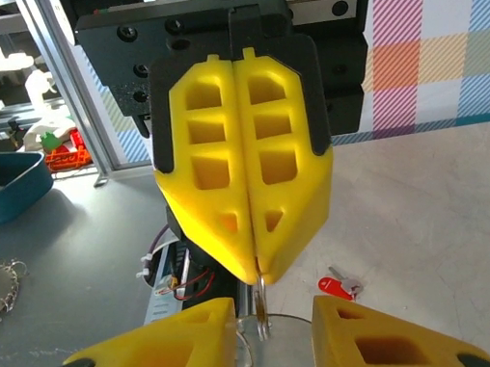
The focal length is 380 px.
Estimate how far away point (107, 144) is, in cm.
77.6
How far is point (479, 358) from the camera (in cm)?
6.3
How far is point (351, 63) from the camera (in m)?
0.147
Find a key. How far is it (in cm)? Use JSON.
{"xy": [351, 285], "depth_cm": 46.2}
